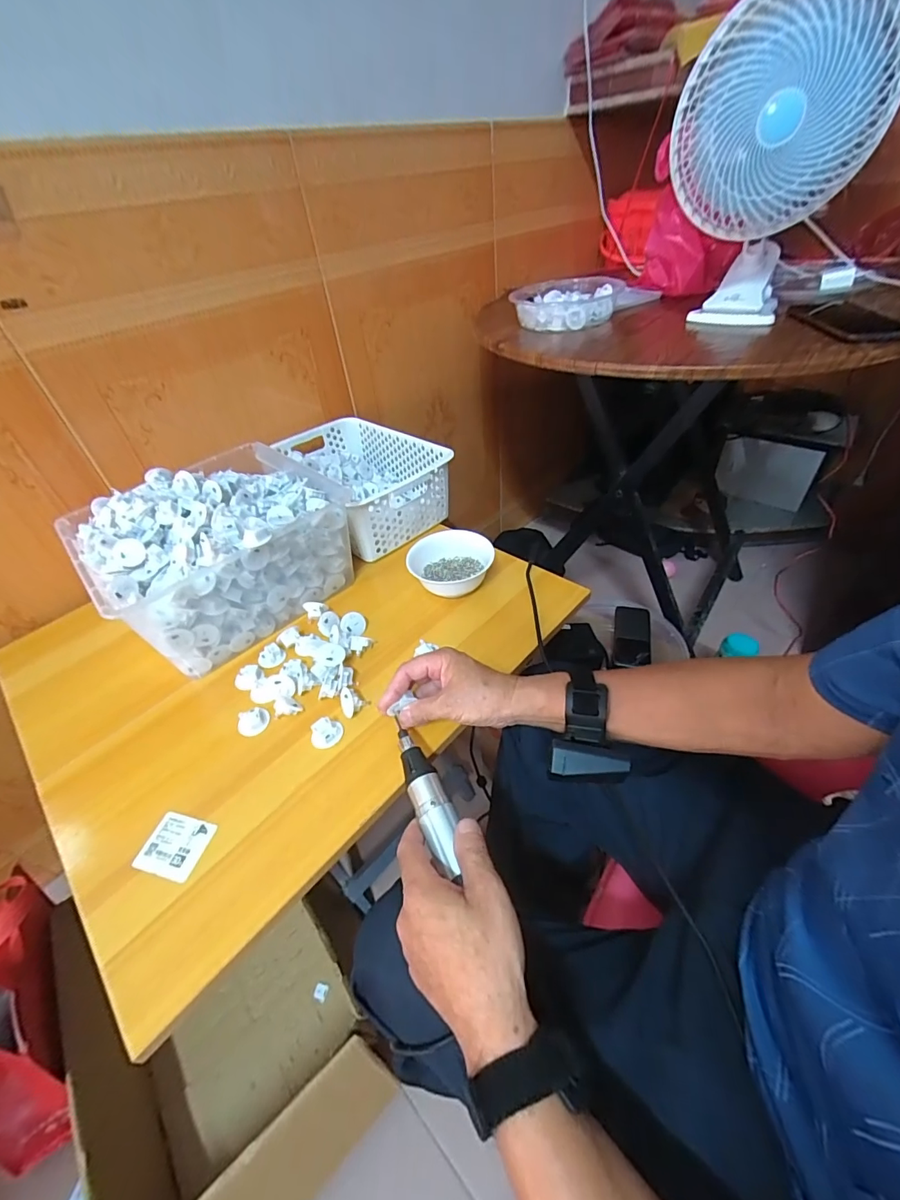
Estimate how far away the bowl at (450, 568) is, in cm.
63.8
